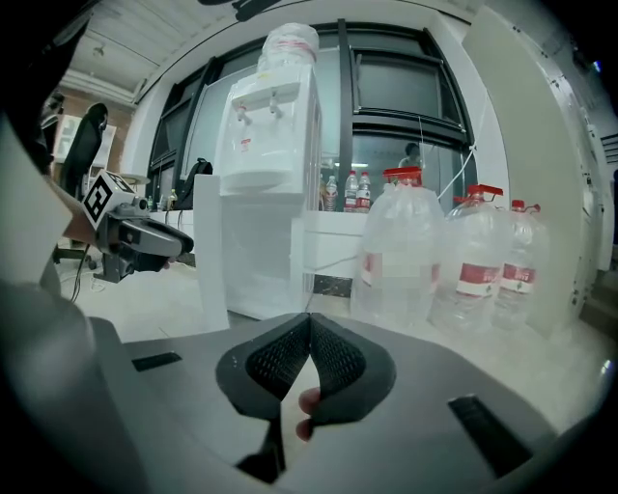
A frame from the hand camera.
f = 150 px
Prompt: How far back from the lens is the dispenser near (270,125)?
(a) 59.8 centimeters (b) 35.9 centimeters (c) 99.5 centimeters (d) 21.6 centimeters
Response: (b)

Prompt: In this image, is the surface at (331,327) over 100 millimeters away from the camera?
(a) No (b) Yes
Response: (a)

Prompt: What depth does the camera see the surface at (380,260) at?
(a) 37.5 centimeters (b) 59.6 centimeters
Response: (a)

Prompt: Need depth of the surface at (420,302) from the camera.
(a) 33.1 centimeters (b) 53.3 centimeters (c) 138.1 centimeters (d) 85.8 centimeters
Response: (a)

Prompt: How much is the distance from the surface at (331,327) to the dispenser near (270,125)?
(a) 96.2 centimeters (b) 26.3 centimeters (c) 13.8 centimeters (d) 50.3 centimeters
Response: (d)

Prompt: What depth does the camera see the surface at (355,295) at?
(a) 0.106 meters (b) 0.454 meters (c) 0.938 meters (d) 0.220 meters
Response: (b)

